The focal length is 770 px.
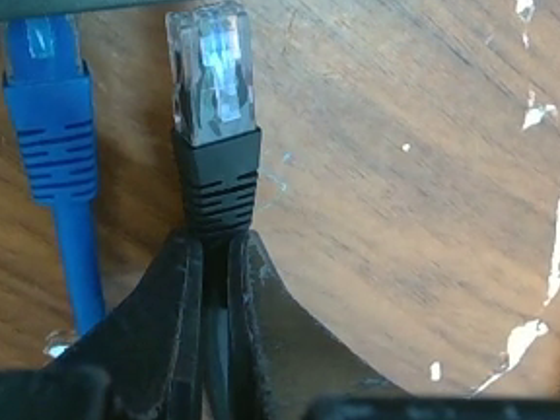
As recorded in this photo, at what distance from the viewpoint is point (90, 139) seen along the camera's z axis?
0.119 metres

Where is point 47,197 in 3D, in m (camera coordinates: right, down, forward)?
(-0.038, -0.002, 0.123)

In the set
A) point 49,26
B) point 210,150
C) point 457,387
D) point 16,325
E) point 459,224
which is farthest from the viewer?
point 459,224

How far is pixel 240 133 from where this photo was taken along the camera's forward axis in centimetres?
12.6

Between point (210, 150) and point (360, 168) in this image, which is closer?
point (210, 150)

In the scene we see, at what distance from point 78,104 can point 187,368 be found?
0.050 m

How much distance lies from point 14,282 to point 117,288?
2.0cm

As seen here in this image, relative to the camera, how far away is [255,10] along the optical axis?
0.443ft

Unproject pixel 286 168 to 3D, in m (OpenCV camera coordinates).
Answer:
(0.001, -0.008, 0.151)

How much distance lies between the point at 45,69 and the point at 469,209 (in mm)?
99

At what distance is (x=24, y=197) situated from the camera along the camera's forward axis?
0.449 feet

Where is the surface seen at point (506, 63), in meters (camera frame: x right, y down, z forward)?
(0.045, -0.030, 0.156)

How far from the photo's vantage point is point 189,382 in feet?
0.259

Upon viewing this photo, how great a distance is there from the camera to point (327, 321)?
17.2 cm

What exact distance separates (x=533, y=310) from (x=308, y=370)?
0.407 feet

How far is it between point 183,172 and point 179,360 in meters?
0.052

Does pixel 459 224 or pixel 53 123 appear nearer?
pixel 53 123

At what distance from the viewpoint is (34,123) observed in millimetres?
114

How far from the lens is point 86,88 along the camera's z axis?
0.373 ft

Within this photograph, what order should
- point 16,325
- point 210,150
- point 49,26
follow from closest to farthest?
point 49,26 → point 210,150 → point 16,325

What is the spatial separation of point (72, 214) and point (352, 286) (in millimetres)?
69

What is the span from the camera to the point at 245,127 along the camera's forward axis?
12.6 centimetres
